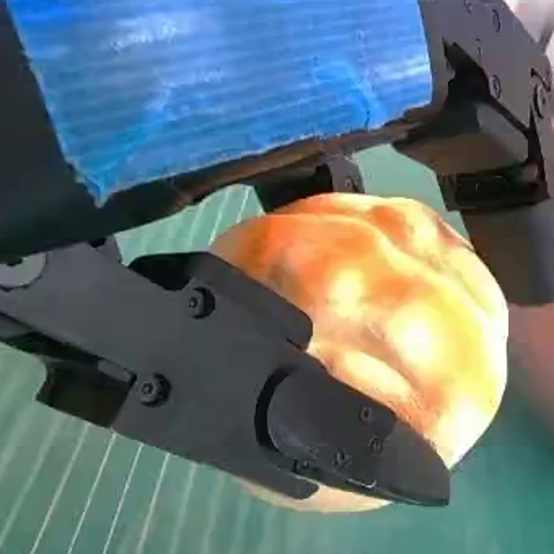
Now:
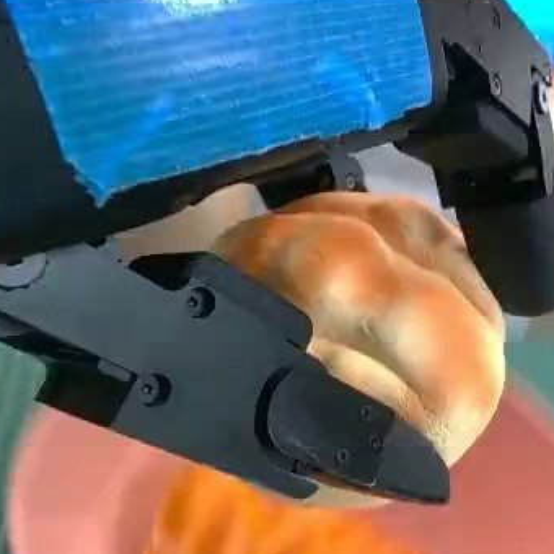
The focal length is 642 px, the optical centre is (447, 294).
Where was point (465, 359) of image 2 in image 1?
moved
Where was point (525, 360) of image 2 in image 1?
out of view
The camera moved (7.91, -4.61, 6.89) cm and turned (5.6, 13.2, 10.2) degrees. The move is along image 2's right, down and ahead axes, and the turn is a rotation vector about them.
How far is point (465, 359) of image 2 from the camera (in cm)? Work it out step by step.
Same point in image 1: it moved, so can't triangulate
Depth ≈ 12.8 cm
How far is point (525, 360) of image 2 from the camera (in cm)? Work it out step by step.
Same point in image 1: out of view, so can't triangulate
Depth ≈ 47.8 cm
